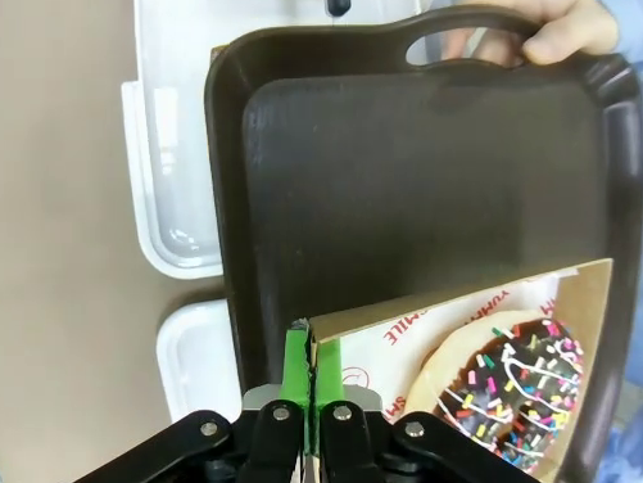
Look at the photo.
Give the depth of the cardboard tray at [394, 337] relative to the camera.
a: 7.9 cm b: 3.8 cm c: 16.4 cm d: 34.0 cm
c
Which of the sprinkle donut at [508, 389] and the brown tray at [420, 172] is the camera farther from?
a: the brown tray b: the sprinkle donut
a
In terms of distance to the camera, which is greater: point [76, 76] or point [312, 421]?
a: point [312, 421] b: point [76, 76]
b
How much is the distance from the brown tray at [420, 172] to the cardboard tray at [394, 337]?
a: 4.2 cm b: 2.0 cm c: 9.0 cm
c
the depth at point [94, 401]?
a: 42.7 cm b: 74.9 cm c: 13.9 cm d: 24.3 cm
a
Can you tell how far point [45, 274] is from the camera?
a: 23.4 cm b: 13.9 cm c: 39.2 cm
c
From this vantage point, how far off is point [583, 27]?
a: 13.1 cm b: 21.2 cm c: 34.2 cm
b
The sprinkle donut at [508, 389] from point [630, 416], distance?
a: 101.5 cm b: 49.4 cm c: 24.0 cm
b
